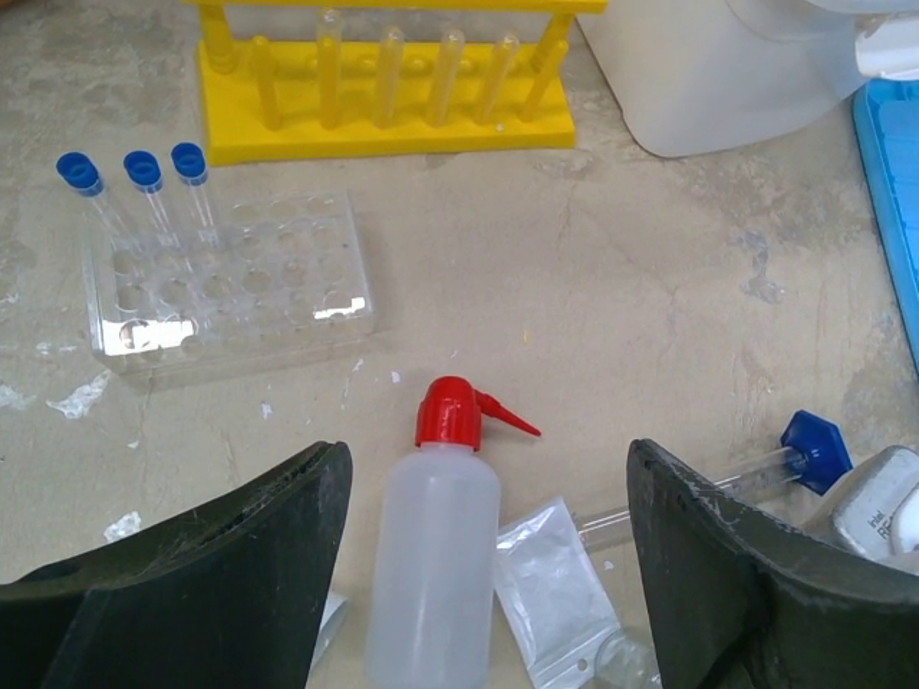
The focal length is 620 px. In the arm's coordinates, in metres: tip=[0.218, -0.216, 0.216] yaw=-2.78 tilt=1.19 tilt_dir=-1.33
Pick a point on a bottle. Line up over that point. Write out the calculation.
Bottle: pixel (431, 606)
Going straight down, the gripper lands at: (407, 506)
Error right in the image ≈ 0.013 m
Error up in the image ≈ -0.044 m
Image right, in the arm's axes = (cos(yaw), sin(yaw)) = (cos(-2.78), sin(-2.78)) = (-0.935, -0.354)
Image up, in the arm's axes = (-sin(yaw), cos(yaw)) = (0.354, -0.935)
Move = error right × image right + error up × image up = 0.013 × (-0.935, -0.354) + (-0.044) × (0.354, -0.935) = (-0.028, 0.037) m
Goal = tip + move = (0.218, -0.216) + (-0.028, 0.037) = (0.190, -0.179) m
Distance to move = √((-0.028)² + 0.037²) = 0.046 m
Lined up before the move (within 0.02 m)? 0.046 ≥ 0.02, so no
